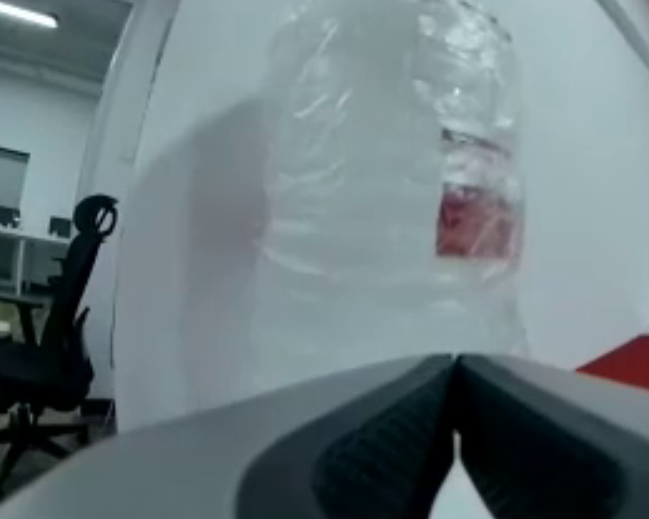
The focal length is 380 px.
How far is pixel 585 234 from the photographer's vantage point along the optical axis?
0.903 m

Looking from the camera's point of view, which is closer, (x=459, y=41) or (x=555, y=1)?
(x=459, y=41)

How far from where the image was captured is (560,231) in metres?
0.829

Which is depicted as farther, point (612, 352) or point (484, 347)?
point (612, 352)

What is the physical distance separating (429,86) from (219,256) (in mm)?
312

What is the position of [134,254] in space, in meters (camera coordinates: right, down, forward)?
(-0.205, 0.000, 0.417)

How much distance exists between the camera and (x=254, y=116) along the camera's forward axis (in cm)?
45.9

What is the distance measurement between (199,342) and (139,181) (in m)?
0.188

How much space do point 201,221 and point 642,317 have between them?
161.5 cm

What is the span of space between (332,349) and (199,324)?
22.9 cm

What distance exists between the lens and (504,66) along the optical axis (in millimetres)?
279

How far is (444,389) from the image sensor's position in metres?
0.105

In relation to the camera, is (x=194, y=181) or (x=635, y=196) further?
(x=635, y=196)

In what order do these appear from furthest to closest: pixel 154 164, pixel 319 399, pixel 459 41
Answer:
pixel 154 164 > pixel 459 41 > pixel 319 399

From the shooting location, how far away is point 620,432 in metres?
0.058

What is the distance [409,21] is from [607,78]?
1.296 meters

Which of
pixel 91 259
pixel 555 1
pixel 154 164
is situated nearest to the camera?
pixel 154 164

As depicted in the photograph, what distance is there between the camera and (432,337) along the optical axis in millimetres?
269

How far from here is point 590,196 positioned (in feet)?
3.009

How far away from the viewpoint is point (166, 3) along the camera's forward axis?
199.9 cm

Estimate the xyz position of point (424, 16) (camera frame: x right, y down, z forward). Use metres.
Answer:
(0.070, -0.189, 0.248)

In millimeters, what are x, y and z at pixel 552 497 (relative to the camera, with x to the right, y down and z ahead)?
(45, 56, 70)

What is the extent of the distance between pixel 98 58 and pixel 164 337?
2254 mm
